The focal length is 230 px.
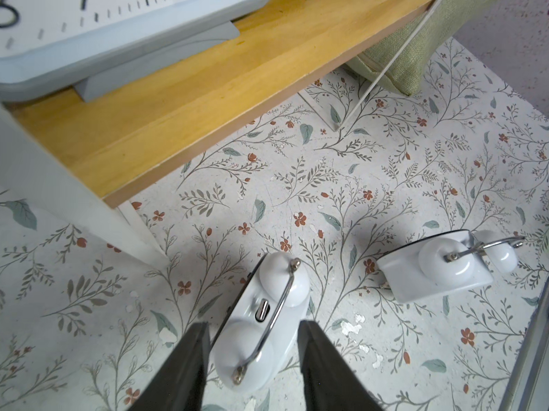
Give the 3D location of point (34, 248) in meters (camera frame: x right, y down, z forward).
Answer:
(-0.223, 0.037, 0.199)

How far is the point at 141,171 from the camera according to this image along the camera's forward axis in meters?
0.084

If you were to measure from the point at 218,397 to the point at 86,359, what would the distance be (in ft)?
0.656

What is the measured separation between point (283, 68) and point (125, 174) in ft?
0.298

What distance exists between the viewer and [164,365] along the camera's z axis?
2.49 inches

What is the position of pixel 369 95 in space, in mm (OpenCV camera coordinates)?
(151, -168, 381)

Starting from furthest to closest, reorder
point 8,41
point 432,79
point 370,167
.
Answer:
1. point 432,79
2. point 370,167
3. point 8,41

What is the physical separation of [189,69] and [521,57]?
72.3 cm

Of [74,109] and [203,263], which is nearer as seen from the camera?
[74,109]

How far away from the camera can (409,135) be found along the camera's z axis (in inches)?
14.67

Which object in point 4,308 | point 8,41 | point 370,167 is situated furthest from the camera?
point 370,167

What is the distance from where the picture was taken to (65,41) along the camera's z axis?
0.073m

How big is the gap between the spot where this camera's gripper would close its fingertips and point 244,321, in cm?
5.2

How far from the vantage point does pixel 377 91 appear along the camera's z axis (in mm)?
387

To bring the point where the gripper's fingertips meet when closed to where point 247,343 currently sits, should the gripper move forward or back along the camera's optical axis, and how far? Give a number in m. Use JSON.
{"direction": "forward", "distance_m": 0.038}

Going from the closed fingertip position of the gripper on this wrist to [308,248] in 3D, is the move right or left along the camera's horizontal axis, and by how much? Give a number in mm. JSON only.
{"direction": "right", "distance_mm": 43}

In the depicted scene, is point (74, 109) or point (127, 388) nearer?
point (74, 109)

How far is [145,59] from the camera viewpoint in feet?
0.305

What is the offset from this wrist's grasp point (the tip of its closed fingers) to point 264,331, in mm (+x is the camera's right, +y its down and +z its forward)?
(0, 20, 41)

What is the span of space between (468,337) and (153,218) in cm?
37.5

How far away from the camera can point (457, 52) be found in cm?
49.0

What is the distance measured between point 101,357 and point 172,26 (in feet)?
0.780

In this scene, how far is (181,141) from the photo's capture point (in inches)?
3.65

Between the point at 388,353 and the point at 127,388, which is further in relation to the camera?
the point at 388,353

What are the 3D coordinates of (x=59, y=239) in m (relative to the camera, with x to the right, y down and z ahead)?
(-0.205, 0.030, 0.206)

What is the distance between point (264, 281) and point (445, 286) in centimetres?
15.3

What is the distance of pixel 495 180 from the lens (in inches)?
15.22
